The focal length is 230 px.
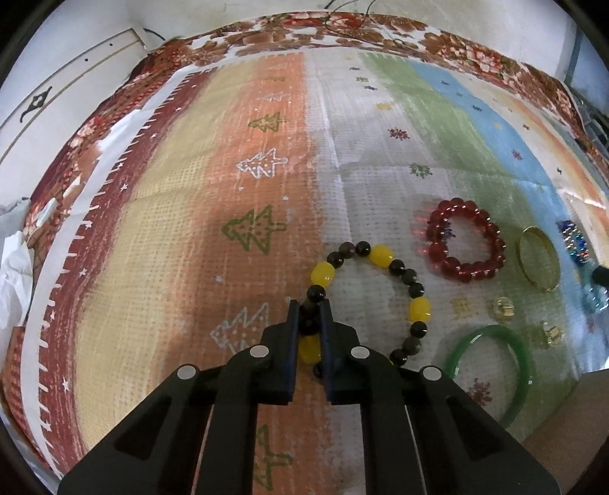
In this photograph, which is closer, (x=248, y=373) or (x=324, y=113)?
(x=248, y=373)

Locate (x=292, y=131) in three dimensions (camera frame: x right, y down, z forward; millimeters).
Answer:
(-15, -116, 205)

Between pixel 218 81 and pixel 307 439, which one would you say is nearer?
pixel 307 439

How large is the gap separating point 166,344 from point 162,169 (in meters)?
0.17

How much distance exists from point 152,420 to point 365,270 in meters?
0.13

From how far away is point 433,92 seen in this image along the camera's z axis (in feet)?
0.90

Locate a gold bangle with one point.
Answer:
[538,259]

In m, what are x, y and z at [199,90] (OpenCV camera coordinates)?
(-0.189, -0.279, 0.301)

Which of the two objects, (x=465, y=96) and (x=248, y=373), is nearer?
(x=248, y=373)

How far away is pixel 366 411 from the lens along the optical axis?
0.169ft

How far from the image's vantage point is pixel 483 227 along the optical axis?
0.15 m

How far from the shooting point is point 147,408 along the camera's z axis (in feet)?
0.14

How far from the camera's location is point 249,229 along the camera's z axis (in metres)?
0.15

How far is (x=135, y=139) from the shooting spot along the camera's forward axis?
0.24m

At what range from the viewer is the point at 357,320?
120mm

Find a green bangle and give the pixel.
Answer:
(491,365)

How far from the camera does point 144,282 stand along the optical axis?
0.429 ft

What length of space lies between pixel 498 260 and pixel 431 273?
6.5 centimetres

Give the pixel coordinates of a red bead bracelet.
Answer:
(466,239)

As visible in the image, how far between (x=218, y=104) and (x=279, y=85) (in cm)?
9.2
